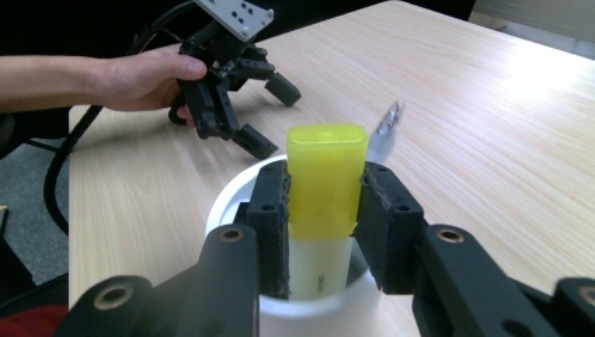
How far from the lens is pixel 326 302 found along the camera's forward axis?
4.31 inches

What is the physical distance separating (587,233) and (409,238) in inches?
9.21

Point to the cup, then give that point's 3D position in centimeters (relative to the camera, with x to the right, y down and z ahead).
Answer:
(228, 195), at (-3.4, 1.4, 15.1)

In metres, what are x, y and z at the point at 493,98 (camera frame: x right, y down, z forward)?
(0.222, -0.078, 0.343)

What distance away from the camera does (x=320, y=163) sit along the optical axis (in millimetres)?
92

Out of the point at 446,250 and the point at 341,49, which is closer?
the point at 446,250

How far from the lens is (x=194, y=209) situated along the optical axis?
271 millimetres

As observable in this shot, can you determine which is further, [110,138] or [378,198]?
[110,138]

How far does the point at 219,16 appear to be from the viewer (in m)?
0.241

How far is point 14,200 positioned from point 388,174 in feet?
5.516

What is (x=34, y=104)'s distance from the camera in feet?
0.986

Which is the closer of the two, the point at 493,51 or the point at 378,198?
the point at 378,198

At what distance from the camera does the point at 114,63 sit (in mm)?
282

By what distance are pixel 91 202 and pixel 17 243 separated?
1.170 m

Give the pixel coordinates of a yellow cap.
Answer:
[326, 174]

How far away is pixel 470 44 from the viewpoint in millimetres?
439

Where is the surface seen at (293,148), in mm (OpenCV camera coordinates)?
(-1, -6, 92)

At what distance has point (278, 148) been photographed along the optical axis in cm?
29.8

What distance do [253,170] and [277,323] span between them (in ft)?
0.251
